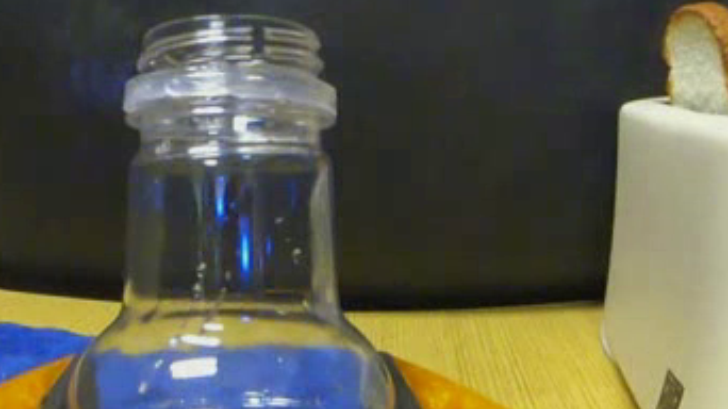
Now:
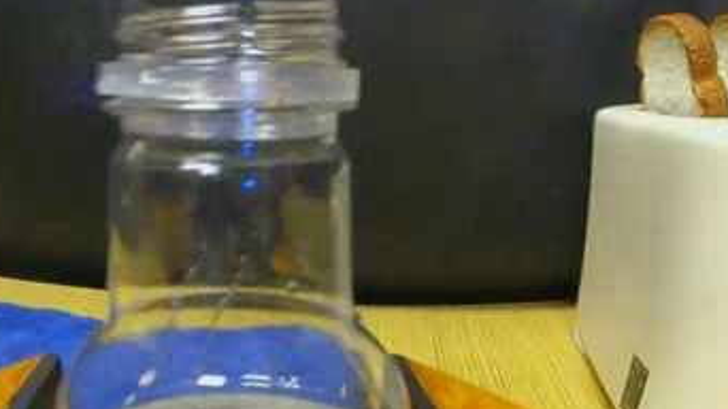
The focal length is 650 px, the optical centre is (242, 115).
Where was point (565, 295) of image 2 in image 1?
[591, 297]
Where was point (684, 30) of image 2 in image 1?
[715, 21]
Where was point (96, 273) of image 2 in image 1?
[110, 281]
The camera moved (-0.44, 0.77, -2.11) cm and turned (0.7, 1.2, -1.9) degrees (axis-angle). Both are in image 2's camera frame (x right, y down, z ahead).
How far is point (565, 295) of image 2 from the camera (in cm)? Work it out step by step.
Match in image 1: (591, 297)
Lens distortion: too large to triangulate
Estimated depth ~ 42.5 cm
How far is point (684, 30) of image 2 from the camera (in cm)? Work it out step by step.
Match in image 1: (715, 21)
Lens distortion: too large to triangulate
Estimated depth ~ 27.1 cm
